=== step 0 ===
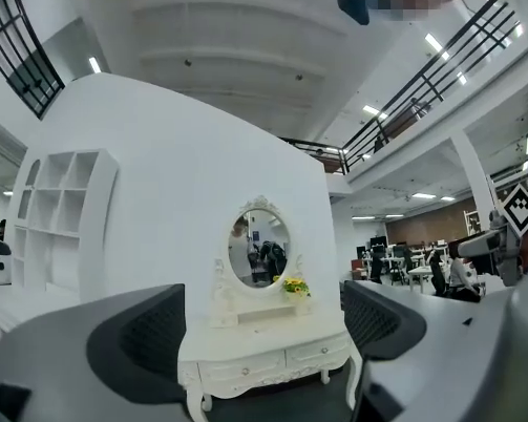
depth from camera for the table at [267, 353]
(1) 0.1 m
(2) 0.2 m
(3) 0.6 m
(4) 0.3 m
3
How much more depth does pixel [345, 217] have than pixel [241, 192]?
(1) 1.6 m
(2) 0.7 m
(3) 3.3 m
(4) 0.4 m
3
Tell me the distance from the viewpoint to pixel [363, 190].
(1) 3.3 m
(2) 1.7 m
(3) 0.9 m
1
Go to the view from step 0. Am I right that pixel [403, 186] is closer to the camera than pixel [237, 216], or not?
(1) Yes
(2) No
2
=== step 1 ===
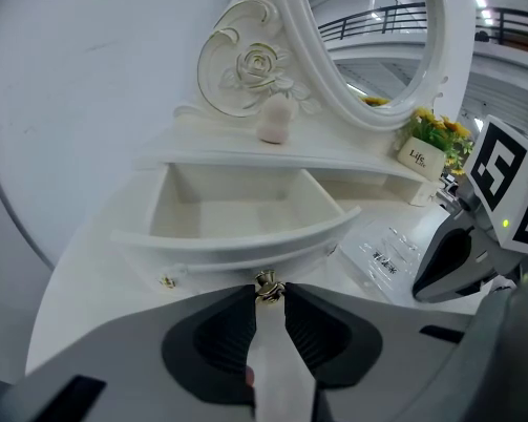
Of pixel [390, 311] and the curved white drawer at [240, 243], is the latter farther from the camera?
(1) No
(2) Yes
2
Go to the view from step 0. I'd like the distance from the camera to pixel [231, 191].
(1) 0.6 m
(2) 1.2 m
2
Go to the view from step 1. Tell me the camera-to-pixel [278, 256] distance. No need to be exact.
0.1 m
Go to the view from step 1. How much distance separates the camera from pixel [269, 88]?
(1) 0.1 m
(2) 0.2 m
2
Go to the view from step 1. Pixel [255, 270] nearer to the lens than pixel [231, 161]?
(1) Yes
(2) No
1
